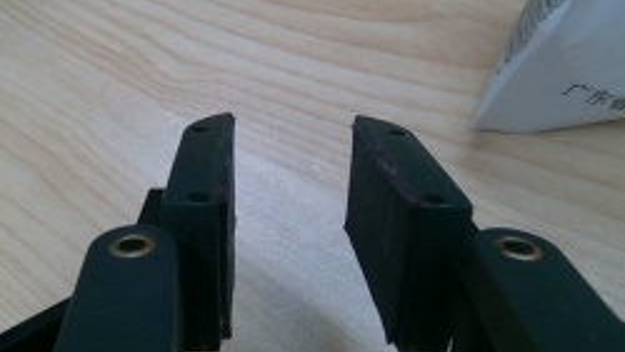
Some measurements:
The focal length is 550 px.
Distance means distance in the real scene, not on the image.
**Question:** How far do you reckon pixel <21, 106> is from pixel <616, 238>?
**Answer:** About 0.168 m.

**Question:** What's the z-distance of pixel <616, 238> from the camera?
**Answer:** About 0.142 m.

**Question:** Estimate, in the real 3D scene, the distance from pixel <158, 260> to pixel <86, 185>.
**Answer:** About 0.089 m.

